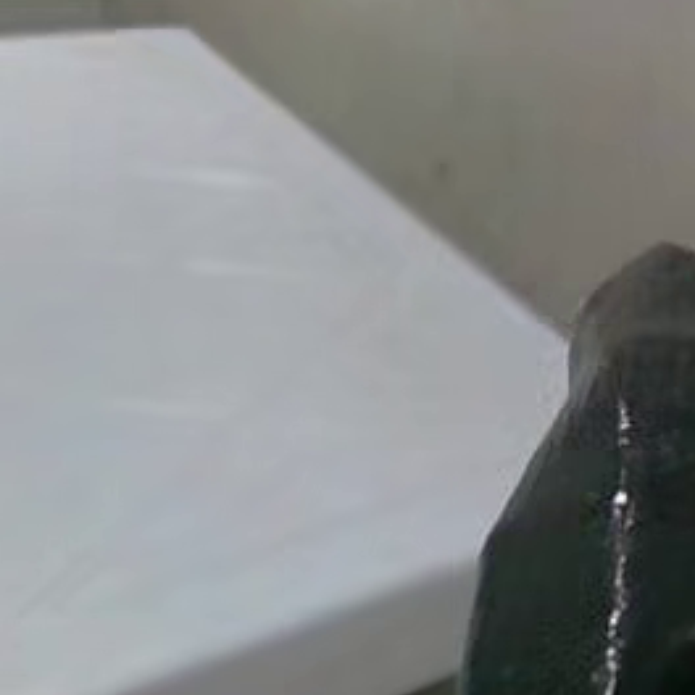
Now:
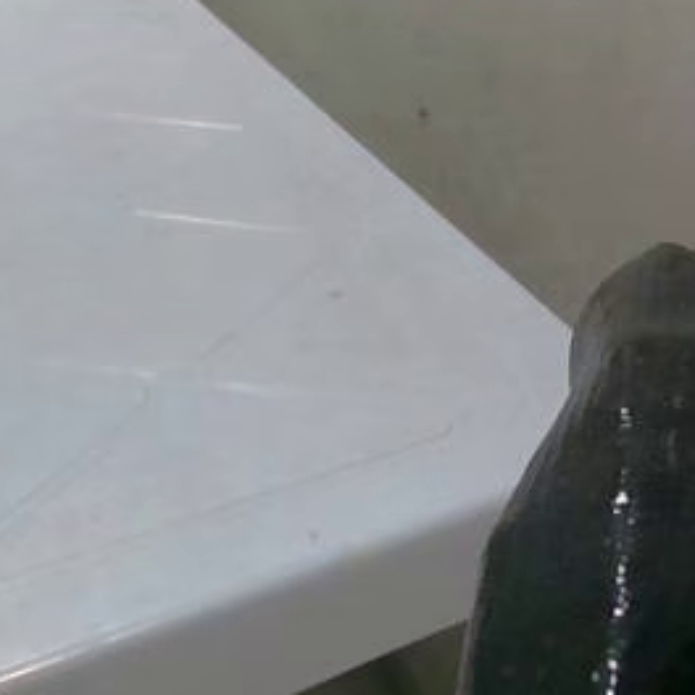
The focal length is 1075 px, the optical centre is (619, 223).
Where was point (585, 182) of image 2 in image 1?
[609, 231]
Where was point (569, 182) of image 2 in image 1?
[594, 232]
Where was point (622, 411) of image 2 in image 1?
on the gripper
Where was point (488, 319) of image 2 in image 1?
[530, 357]
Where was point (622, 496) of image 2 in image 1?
on the gripper
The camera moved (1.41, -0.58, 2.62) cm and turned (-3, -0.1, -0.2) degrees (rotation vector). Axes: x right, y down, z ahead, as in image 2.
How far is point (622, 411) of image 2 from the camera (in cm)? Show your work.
In image 1: it moves with the camera, so can't triangulate
Estimated depth ~ 6.8 cm
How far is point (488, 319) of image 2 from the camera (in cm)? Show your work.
In image 1: (530, 357)
Lens distortion: small
With the camera's turn undone = (530, 357) rotated by (3, 0.1, 0.2) degrees = (532, 300)
Shift in x = 532 - 488 = 44 px
Pixels from centre = 532 - 619 = -87 px
Depth = (focal length * move right - pixels from centre * move ahead) / shift = (1075 * 1.41 - (-87) * 2.62) / 44 = (1515.75 - (-227.94)) / 44 = 1743.69 / 44 = 39.6 cm
